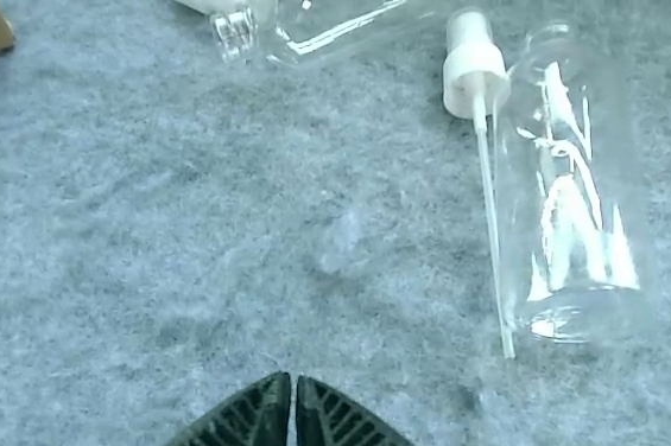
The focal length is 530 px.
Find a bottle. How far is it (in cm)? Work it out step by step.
Pixel: (569, 192)
Edge pixels: (495, 185), (640, 179)
Size in pixels = √((640 − 495)² + (185 − 179)²) = 145 px
True size ≈ 5.2 cm
Depth = focal length × true size ÷ size in pixels = 530 × 5.2 ÷ 145 = 19.0 cm
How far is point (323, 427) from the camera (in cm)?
10.8
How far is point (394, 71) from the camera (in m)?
0.22
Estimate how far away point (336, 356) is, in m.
0.17
